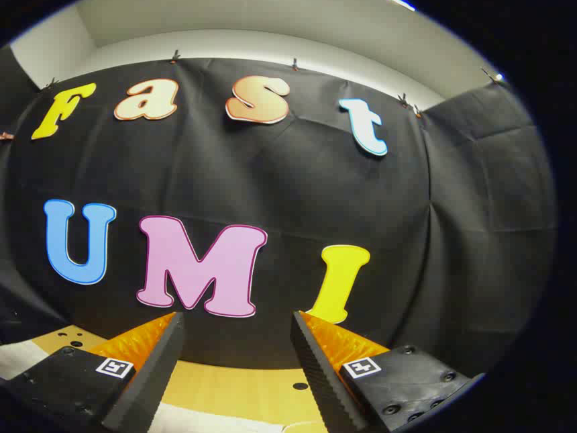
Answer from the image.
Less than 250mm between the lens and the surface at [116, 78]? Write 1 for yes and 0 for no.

0

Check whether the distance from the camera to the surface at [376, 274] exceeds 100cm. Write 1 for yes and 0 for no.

0

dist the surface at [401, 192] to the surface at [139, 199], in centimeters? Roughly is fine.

approx. 90cm

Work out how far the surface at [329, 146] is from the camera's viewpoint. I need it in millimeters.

approx. 683mm

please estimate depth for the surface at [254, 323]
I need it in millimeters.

approx. 584mm

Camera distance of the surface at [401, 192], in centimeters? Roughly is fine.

approx. 74cm

